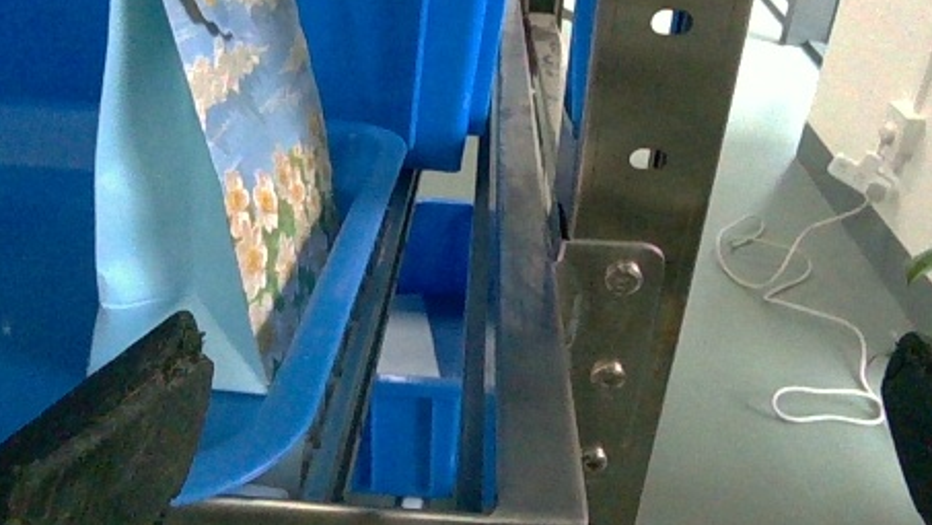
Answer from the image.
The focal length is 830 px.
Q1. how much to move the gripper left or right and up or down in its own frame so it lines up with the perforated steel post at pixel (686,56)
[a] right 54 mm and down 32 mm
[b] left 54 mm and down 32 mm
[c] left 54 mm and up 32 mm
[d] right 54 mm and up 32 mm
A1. [a] right 54 mm and down 32 mm

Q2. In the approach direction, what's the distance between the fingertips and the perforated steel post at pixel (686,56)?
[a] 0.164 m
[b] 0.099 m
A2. [a] 0.164 m

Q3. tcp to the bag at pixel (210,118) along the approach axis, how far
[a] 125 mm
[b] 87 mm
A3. [a] 125 mm

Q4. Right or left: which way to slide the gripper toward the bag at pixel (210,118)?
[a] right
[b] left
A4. [b] left

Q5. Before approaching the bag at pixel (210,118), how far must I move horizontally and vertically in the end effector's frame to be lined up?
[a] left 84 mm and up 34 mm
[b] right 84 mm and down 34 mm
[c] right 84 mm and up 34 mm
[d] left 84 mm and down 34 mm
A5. [d] left 84 mm and down 34 mm

